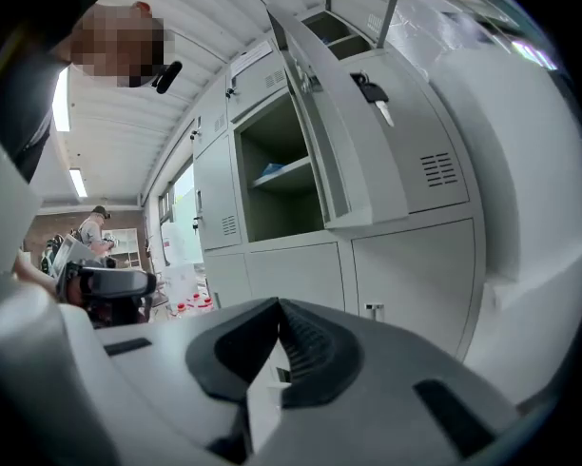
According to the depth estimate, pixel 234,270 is nineteen inches from the camera.
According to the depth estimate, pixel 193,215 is eighty-two inches from the camera.
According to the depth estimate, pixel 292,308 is four inches from the camera.
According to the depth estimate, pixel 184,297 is fifty inches from the camera.
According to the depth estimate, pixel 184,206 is eighty-eight inches from the camera.
